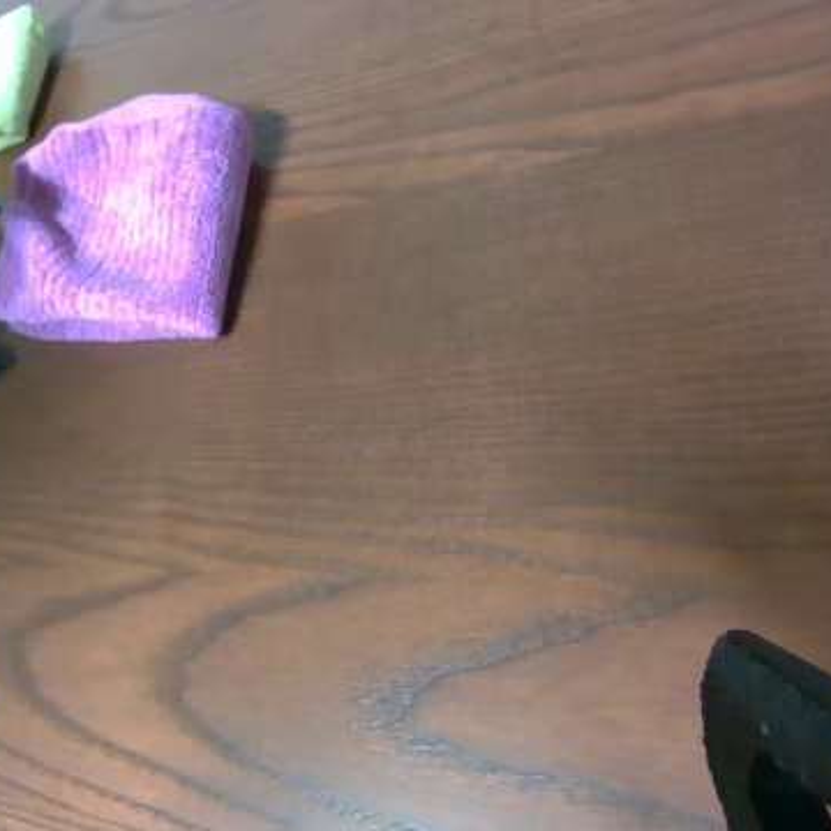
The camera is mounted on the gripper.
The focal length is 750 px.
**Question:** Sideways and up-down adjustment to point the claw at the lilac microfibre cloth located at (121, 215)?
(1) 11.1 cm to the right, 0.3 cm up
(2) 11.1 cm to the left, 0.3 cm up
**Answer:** 2

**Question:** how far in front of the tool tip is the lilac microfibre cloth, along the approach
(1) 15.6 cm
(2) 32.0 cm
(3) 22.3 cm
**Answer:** 2

